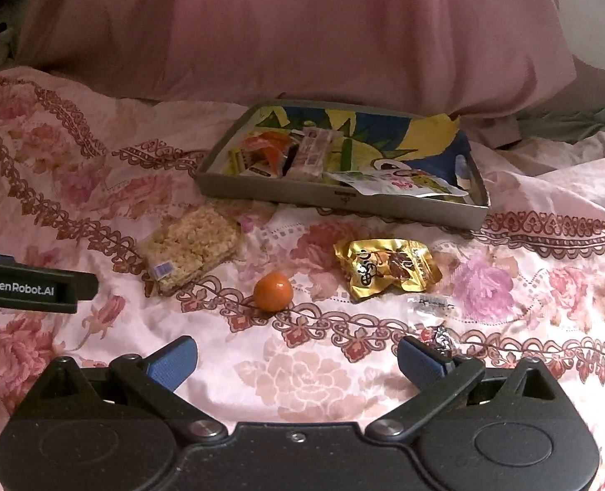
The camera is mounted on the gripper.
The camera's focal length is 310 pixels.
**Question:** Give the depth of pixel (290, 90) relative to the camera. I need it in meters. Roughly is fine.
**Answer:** It's 0.59 metres away.

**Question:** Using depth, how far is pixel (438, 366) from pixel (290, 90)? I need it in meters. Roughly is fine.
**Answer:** Around 0.63 metres, point to point.

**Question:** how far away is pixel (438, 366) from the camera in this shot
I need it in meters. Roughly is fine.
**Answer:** Estimated at 0.09 metres.

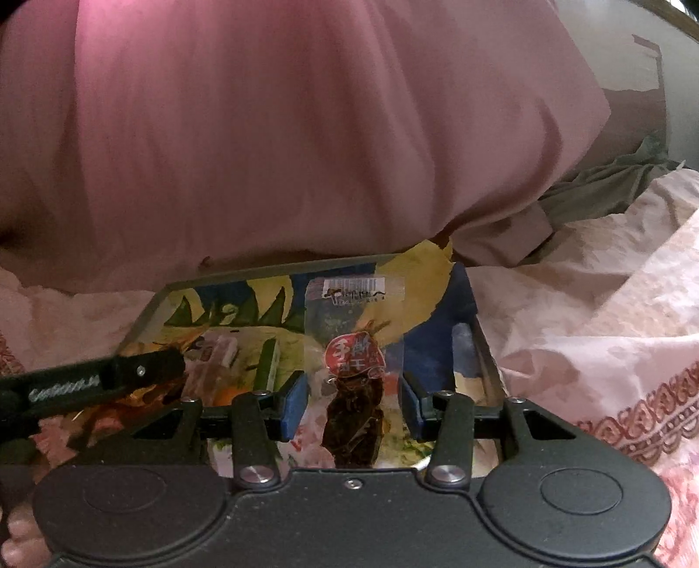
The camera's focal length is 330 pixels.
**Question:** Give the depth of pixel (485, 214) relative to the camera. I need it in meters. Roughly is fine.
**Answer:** It's 0.38 metres away.

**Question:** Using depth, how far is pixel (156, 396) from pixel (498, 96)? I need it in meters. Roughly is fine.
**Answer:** Around 0.44 metres, point to point.

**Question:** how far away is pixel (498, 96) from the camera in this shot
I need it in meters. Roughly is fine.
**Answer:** Estimated at 0.28 metres.

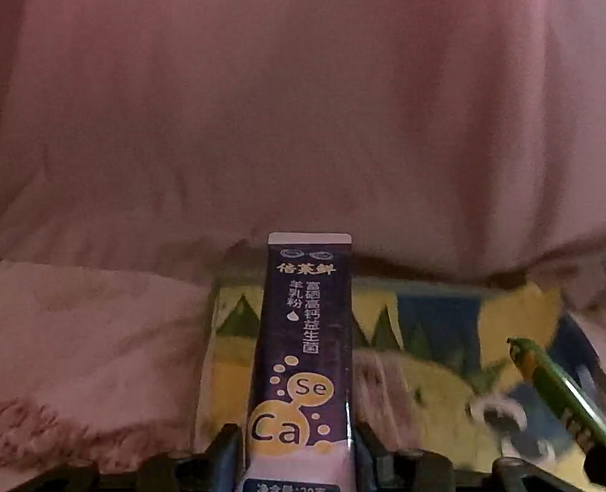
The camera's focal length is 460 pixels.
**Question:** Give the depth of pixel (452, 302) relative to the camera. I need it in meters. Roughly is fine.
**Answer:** It's 0.44 metres away.

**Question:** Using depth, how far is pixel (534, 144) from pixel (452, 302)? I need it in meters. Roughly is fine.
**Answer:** Around 0.20 metres, point to point.

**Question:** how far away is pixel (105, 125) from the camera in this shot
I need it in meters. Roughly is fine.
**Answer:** Estimated at 0.50 metres.

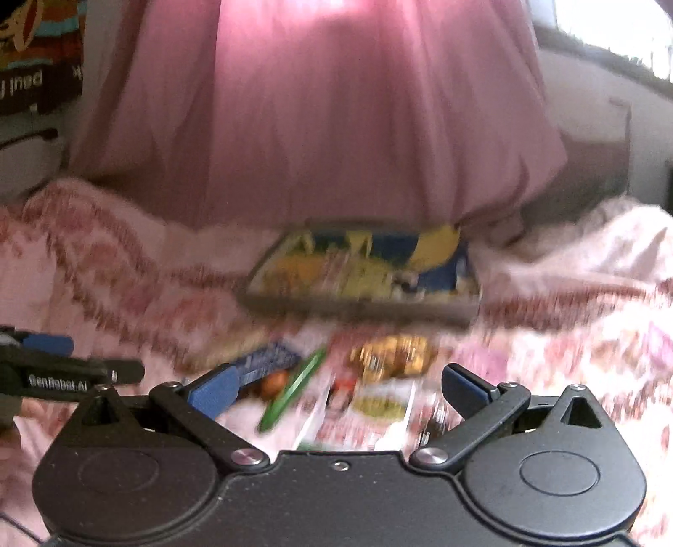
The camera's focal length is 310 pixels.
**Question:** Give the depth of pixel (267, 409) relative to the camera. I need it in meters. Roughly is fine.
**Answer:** It's 0.30 metres away.

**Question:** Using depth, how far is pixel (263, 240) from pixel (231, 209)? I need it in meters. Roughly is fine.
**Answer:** Around 0.27 metres, point to point.

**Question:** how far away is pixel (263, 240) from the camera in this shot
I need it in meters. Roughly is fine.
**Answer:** Estimated at 0.64 metres.

